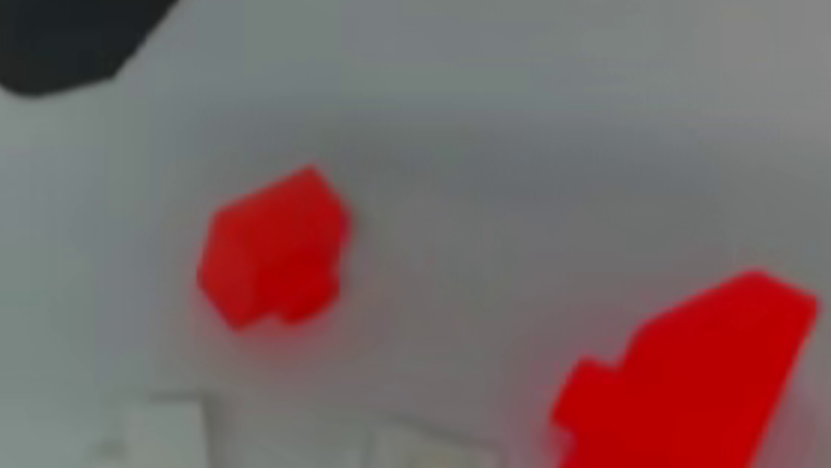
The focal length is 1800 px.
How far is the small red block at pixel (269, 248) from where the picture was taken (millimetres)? 217 millimetres or so.
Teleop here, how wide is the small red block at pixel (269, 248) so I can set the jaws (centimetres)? Approximately 2 centimetres.
